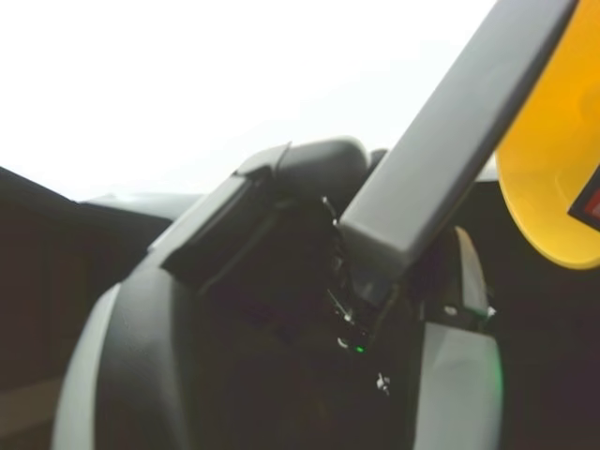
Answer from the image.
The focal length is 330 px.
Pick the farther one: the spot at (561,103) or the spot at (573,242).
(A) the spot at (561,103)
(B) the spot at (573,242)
A
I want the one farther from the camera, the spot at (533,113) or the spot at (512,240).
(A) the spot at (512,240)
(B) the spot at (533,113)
A
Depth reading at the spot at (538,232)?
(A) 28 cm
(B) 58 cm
A
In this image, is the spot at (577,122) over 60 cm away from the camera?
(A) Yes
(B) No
B
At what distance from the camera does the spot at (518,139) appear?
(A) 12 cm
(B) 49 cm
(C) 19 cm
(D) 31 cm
D
